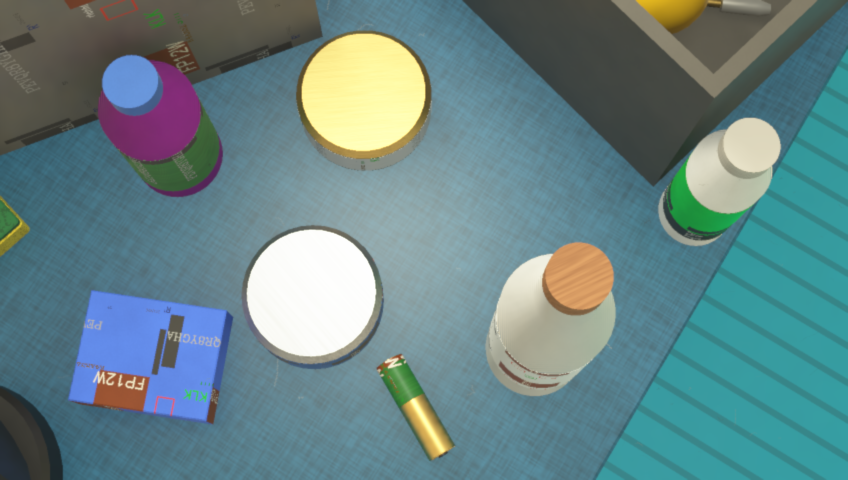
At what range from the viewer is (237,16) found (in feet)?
2.408

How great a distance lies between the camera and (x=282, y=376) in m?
0.762

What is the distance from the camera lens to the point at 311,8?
76.3 cm

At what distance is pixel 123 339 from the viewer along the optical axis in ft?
2.425

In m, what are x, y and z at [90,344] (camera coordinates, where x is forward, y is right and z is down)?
(0.738, -0.200, 0.063)

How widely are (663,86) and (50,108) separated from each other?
1.214ft

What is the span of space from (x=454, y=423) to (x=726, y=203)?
213mm

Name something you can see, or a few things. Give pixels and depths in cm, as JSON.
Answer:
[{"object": "bottle", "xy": [551, 319], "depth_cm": 57.8}]

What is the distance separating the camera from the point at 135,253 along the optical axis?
0.779 metres

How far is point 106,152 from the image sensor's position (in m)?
0.794

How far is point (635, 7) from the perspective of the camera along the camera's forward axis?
0.634 m

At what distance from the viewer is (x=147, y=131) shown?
683mm

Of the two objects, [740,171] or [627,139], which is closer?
[740,171]

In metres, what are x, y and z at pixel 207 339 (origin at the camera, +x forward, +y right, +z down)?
(0.739, -0.130, 0.060)

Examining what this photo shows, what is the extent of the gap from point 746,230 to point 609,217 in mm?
840

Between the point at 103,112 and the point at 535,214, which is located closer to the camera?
the point at 103,112

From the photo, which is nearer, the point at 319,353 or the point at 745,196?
the point at 745,196

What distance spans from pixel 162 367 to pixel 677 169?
346 mm
